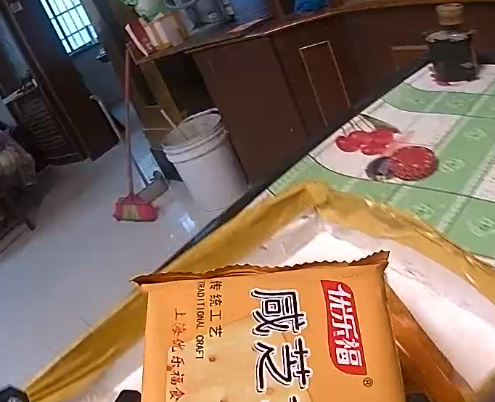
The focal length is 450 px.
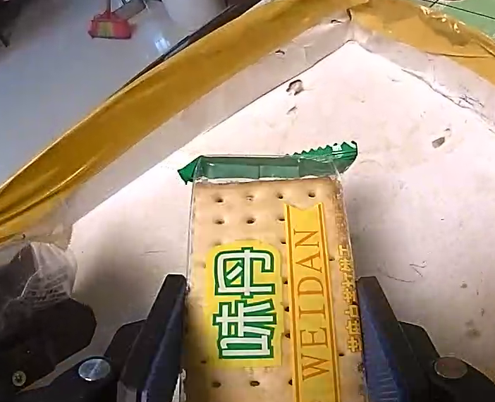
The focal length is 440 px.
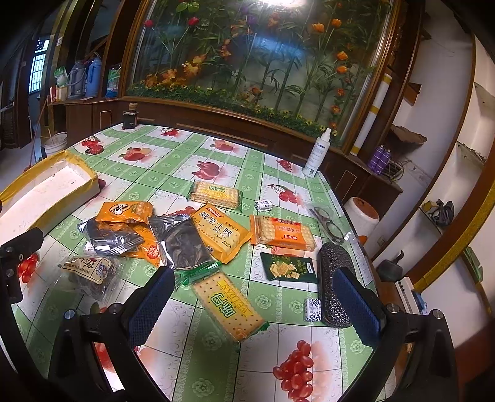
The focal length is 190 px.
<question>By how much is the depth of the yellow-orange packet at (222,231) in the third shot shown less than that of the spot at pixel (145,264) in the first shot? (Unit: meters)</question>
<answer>1.63 m</answer>
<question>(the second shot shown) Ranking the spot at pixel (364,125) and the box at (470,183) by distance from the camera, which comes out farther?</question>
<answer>the spot at pixel (364,125)</answer>
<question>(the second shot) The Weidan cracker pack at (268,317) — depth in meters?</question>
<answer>0.11 m</answer>
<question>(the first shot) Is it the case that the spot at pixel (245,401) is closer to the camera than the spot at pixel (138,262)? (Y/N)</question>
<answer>Y</answer>
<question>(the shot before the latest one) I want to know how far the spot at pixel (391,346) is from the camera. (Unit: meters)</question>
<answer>0.09 m</answer>
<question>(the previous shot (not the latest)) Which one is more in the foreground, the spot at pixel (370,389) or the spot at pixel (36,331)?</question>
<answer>the spot at pixel (370,389)</answer>
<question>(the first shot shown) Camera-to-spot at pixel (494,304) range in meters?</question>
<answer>0.20 m</answer>
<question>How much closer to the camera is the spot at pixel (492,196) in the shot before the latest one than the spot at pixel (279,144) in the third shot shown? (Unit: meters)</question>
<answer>1.09 m</answer>
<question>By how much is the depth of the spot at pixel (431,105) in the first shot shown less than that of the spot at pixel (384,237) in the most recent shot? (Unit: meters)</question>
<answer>0.87 m</answer>
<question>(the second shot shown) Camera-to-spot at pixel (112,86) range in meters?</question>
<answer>1.75 m</answer>
